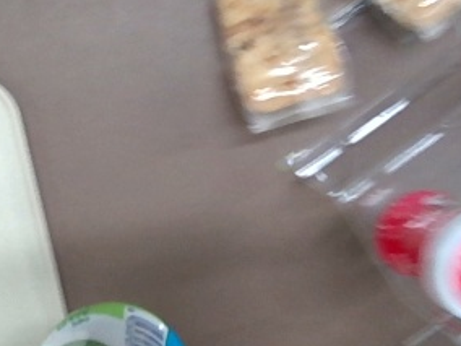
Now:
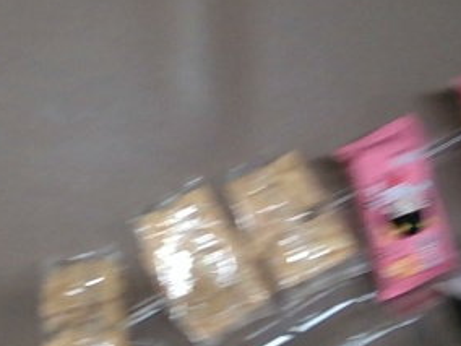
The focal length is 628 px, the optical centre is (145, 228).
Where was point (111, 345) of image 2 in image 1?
[321, 44]
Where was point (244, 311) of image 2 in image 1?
out of view
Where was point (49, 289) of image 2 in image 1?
out of view
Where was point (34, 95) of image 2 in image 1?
out of view
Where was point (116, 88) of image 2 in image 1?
out of view
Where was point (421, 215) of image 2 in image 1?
out of view
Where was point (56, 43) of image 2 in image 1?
out of view
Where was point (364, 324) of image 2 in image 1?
out of view
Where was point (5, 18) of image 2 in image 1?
out of view
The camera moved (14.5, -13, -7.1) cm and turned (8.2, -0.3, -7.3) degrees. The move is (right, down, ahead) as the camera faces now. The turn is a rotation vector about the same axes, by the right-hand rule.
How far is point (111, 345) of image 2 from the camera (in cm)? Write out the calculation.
Same point in image 1: (321, 44)
Lens distortion: small
Without the rotation = (321, 44) rotated by (-8.2, 0.3, 7.3) degrees = (335, 161)
Shift in x = 335 - 111 = 224 px
Pixels from centre = 335 - 145 = 190 px
Depth = (focal length * move right - pixels from centre * move ahead) / shift = (628 * 14.5 - 190 * (-7.1)) / 224 = (9106 - (-1349)) / 224 = 10455 / 224 = 46.7 cm
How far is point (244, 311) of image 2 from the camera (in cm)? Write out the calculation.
Same point in image 1: out of view, so can't triangulate
Depth ≈ 46.3 cm
